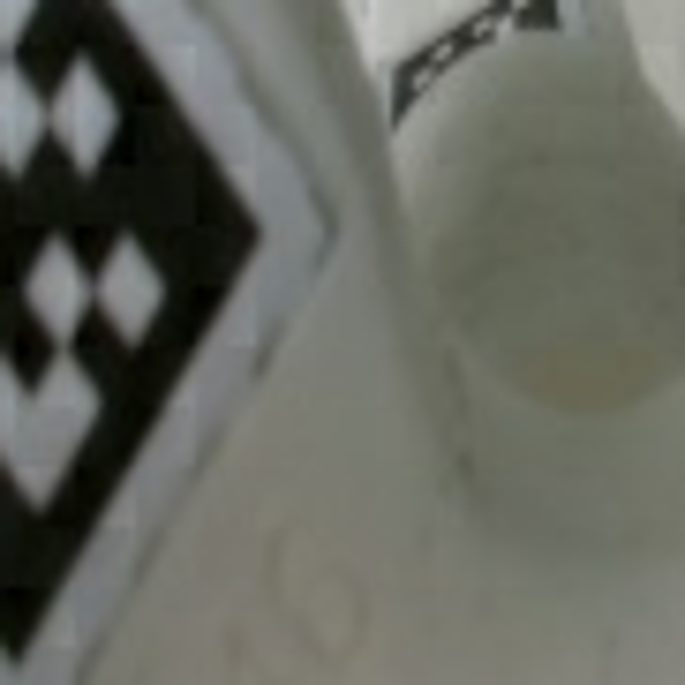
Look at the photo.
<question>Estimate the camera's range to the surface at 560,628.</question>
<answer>Approx. 2.6in.</answer>
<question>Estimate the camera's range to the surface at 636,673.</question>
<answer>Approx. 2.6in.</answer>
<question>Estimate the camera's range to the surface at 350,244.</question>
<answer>Approx. 2.4in.</answer>
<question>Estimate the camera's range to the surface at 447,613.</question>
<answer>Approx. 2.6in.</answer>
